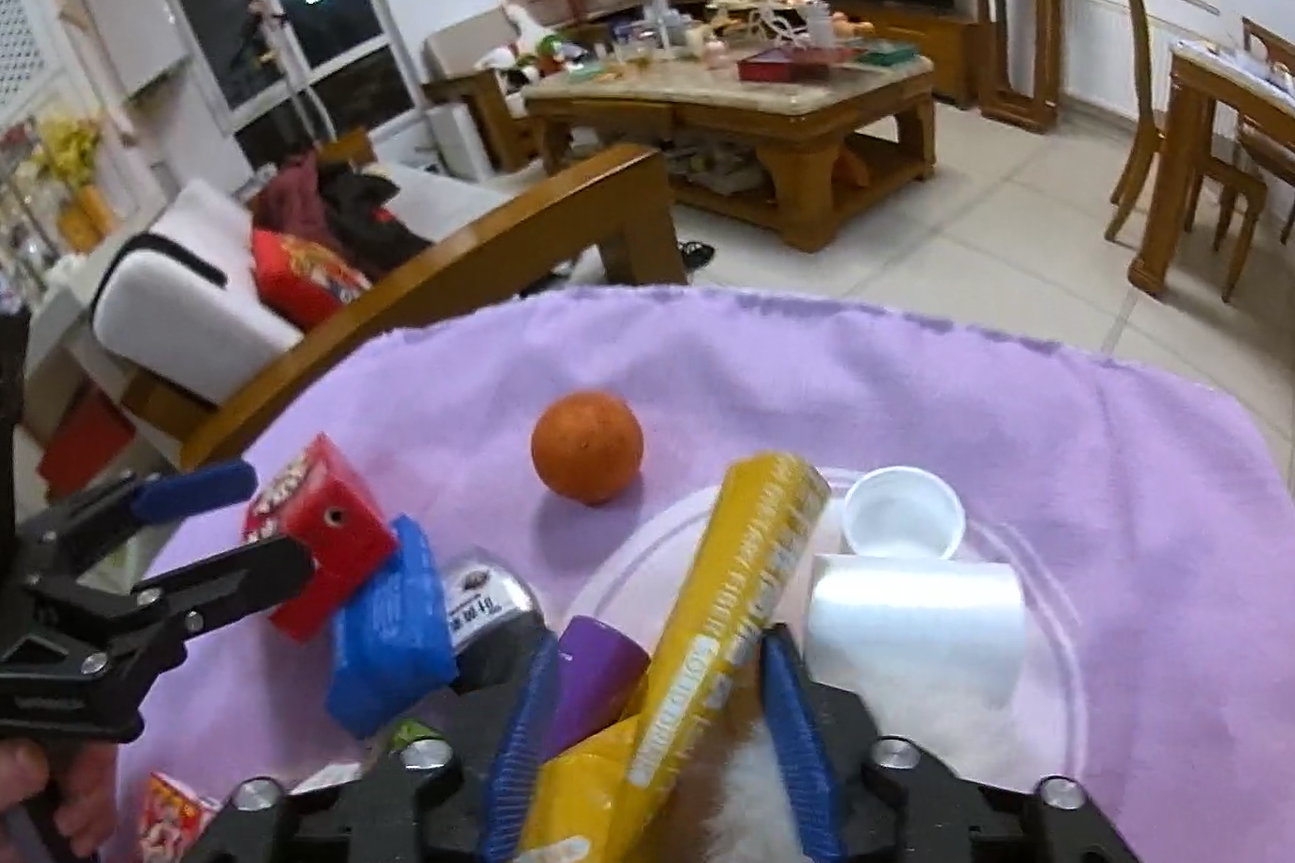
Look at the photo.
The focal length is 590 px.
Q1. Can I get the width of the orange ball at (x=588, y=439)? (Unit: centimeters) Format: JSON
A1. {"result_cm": 3.9}

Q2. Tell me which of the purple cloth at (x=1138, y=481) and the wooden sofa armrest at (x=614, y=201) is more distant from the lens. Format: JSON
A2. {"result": "wooden sofa armrest"}

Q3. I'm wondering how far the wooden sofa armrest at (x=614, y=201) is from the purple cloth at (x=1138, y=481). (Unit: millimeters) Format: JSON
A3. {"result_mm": 786}

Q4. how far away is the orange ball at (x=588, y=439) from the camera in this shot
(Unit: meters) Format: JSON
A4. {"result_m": 0.194}

